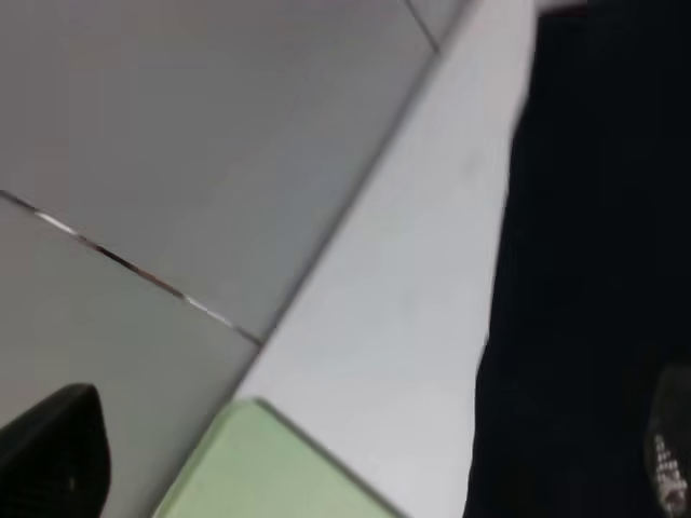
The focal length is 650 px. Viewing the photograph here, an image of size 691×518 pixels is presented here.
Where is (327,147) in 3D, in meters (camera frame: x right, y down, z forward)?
(-0.018, -0.114, 0.689)

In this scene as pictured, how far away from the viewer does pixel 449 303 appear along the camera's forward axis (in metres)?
0.606

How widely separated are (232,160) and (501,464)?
0.353 meters

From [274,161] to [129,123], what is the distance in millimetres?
152

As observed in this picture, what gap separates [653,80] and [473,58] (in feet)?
0.649

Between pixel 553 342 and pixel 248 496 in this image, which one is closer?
pixel 553 342

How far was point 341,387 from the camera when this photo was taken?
63.3 centimetres

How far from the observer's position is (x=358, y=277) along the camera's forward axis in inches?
26.55

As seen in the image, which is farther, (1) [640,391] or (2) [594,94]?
(2) [594,94]

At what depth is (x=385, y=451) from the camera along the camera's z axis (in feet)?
1.904

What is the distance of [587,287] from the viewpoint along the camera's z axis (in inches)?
20.40

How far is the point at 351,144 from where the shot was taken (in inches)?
27.96

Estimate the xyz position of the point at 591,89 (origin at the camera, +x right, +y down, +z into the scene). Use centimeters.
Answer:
(22.1, -15.0, 59.5)

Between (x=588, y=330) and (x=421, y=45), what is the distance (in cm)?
38.4

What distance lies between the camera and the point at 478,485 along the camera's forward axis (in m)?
0.498

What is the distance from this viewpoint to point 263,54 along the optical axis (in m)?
0.603

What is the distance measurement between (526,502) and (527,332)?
0.420 feet

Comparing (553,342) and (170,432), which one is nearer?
(553,342)

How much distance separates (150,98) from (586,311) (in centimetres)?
39.0

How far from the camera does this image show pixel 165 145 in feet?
1.864

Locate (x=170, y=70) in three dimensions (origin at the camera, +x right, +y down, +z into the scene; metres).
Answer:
(-0.146, -0.154, 0.550)
